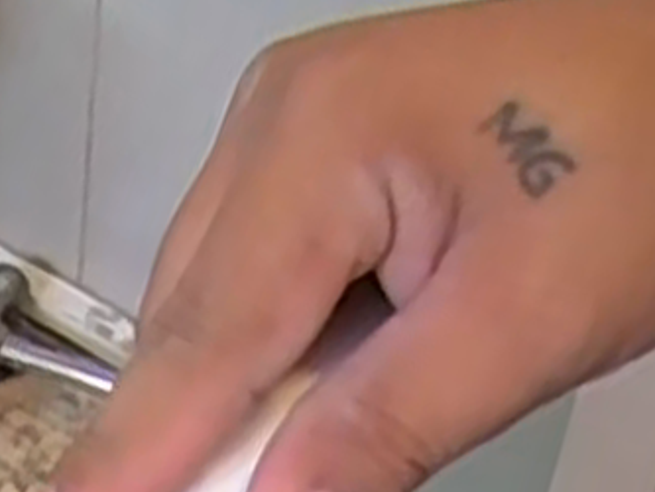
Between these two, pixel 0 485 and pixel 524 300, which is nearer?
pixel 524 300

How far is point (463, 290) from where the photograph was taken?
24.5cm

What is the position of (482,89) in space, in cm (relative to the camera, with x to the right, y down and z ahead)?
(2.4, -2.4, 24.3)

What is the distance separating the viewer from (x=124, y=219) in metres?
0.766

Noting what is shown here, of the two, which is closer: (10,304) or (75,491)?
(75,491)

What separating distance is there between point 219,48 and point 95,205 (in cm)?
12.5

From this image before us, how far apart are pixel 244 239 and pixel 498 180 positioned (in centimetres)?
4.0

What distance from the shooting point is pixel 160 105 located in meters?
0.718

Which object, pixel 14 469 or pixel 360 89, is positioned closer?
pixel 360 89

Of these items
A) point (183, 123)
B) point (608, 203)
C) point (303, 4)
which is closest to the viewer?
point (608, 203)

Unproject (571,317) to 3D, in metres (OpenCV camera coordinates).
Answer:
(0.037, 0.011, 0.241)

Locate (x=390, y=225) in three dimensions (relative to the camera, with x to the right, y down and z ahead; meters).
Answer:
(0.010, -0.003, 0.245)

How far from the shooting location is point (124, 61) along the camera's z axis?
70.9cm

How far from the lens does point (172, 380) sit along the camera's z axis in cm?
23.9

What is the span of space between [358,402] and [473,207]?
36mm

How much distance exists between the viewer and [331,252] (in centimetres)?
24.0

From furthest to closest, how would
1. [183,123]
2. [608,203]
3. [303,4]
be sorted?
[183,123]
[303,4]
[608,203]

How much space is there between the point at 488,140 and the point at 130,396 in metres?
0.068

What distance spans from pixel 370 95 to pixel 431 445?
0.056 metres

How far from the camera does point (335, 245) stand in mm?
241

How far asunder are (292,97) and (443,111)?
0.93 inches

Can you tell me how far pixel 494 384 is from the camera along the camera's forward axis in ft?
0.801

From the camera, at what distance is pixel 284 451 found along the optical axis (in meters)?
0.249
